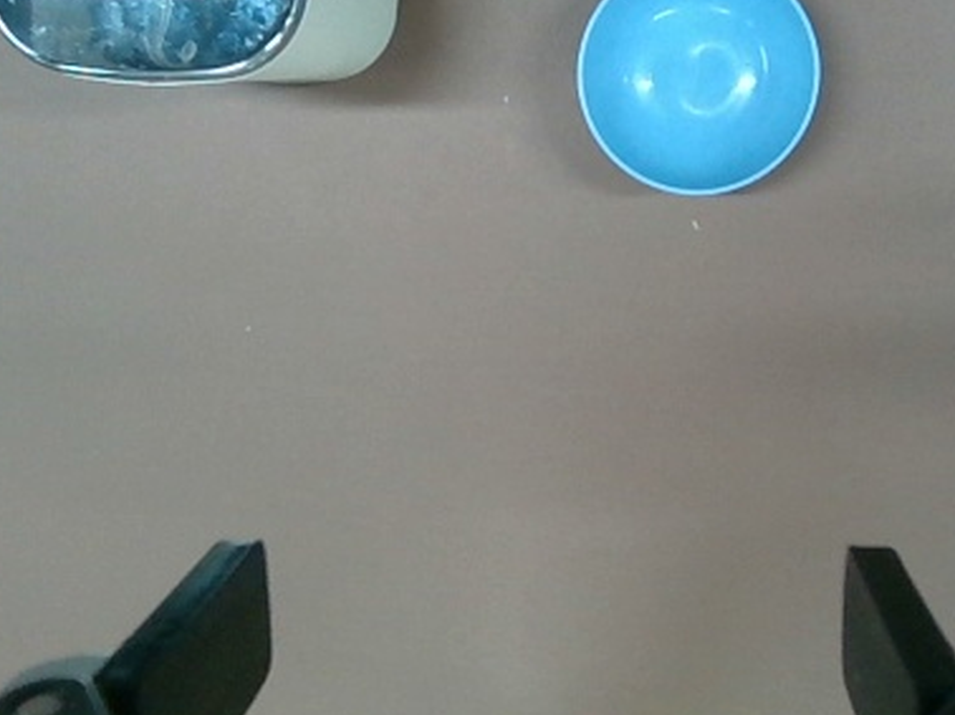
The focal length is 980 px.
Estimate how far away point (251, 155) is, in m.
0.621
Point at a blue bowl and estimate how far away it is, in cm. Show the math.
Position in the image: (701, 66)
Edge pixels: (579, 73), (819, 73)
Size in the image = 819 - 579 = 240 px
Real size: about 13.6 cm
Depth = focal length * real size / size in the image = 980 * 13.6 / 240 = 55.5 cm
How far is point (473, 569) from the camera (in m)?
0.655
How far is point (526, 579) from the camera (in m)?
0.654
